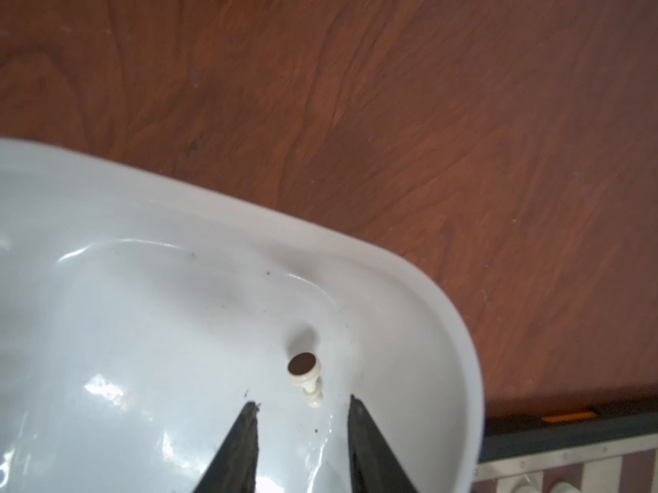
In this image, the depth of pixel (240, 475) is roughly 62 mm.
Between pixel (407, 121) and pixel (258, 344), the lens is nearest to pixel (258, 344).
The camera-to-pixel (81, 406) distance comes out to 105 mm.
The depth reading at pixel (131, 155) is 108 mm.
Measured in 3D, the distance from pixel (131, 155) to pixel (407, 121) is 129 mm.
